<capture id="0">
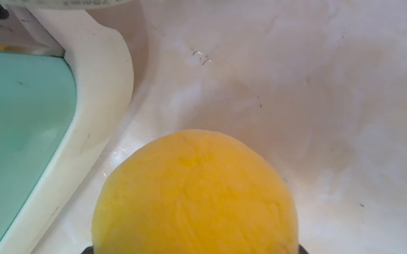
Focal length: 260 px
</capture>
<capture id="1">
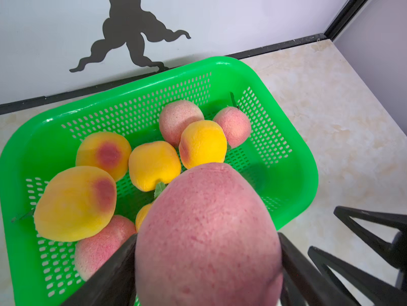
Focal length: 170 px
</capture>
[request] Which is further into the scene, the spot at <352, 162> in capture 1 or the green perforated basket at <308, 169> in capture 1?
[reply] The spot at <352, 162> in capture 1.
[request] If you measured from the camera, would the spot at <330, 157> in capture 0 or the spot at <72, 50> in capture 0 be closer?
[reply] The spot at <72, 50> in capture 0.
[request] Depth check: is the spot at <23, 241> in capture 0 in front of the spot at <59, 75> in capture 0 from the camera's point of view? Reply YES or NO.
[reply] NO.
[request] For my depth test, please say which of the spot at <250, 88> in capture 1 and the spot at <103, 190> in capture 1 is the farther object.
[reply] The spot at <250, 88> in capture 1.
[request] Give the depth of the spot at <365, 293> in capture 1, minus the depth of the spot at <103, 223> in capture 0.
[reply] 72 millimeters.
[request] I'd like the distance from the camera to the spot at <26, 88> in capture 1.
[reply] 322 millimeters.
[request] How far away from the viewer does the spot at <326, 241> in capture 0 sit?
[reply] 129 millimeters.
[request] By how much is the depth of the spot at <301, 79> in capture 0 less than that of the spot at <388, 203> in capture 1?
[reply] 231 millimeters.
